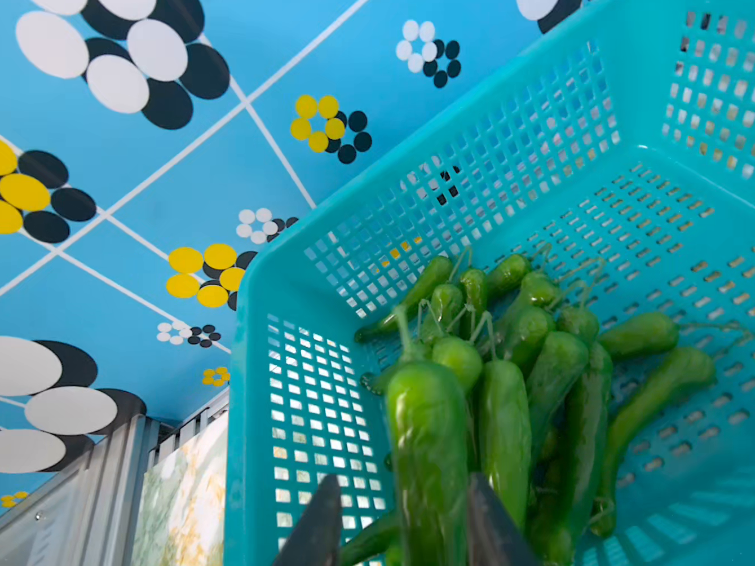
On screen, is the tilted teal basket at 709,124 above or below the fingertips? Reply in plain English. The tilted teal basket at 709,124 appears above the fingertips in the picture.
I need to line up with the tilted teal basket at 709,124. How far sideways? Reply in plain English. To be in line with the tilted teal basket at 709,124, the fingertips should slide 21.1 cm right.
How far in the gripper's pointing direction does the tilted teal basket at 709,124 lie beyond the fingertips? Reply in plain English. The remaining forward travel before the fingers are even with the tilted teal basket at 709,124 is 20.8 cm.
